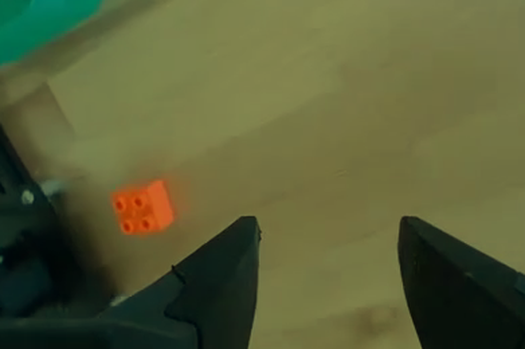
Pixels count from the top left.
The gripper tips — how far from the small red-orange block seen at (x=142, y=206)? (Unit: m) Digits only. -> 0.225
